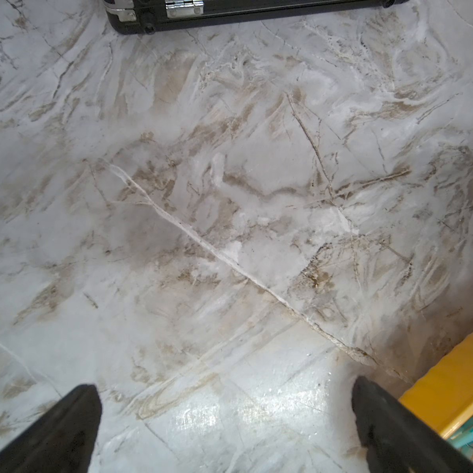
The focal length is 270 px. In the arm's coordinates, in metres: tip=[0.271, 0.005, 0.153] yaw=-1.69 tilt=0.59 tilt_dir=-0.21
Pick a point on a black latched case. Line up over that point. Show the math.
Black latched case: at (137, 17)
Spot straight below the gripper: (218, 325)
Error right in the image: about -0.069 m
Error up in the image: about 0.248 m
Image right, in the arm's axes = (cos(yaw), sin(yaw)) = (cos(-1.69), sin(-1.69)) = (-0.119, -0.993)
Image up, in the arm's axes = (-sin(yaw), cos(yaw)) = (0.993, -0.119)
Move = error right * image right + error up * image up = -0.069 * (-0.119, -0.993) + 0.248 * (0.993, -0.119) = (0.254, 0.039) m
New position = tip + move = (0.271, 0.005) + (0.254, 0.039) = (0.525, 0.044) m
Distance to move = sqrt(0.254^2 + 0.039^2) = 0.257 m
Lined up already (within 0.02 m)? 0.257 >= 0.02, so no
